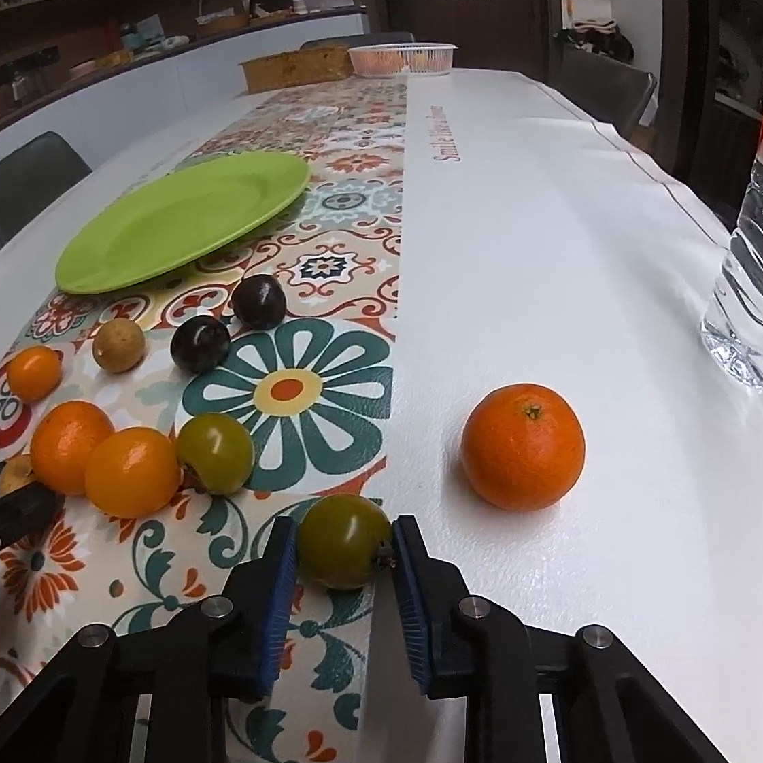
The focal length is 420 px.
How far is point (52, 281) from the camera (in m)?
0.303
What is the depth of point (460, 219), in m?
0.246
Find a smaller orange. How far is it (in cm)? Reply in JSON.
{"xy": [132, 475], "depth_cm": 13.1}
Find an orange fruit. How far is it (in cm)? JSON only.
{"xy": [525, 435], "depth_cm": 11.2}
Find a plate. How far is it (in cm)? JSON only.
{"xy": [185, 214], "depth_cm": 30.5}
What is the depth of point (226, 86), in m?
1.474
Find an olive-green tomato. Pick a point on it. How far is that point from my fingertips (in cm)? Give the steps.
Where the fingertips would meet: pixel (347, 530), depth ≈ 12.9 cm
Olive-green tomato: pixel (343, 534), depth ≈ 11.0 cm
Ahead = object depth − fingertip depth = 11.0 − 12.9 = -1.9 cm
Right of the fingertips ≈ -0.1 cm
Down from the fingertips ≈ -0.4 cm
Distance = √(ahead² + right² + down²) = √((-1.9)² + (-0.1)² + (-0.4)²) = 1.9 cm
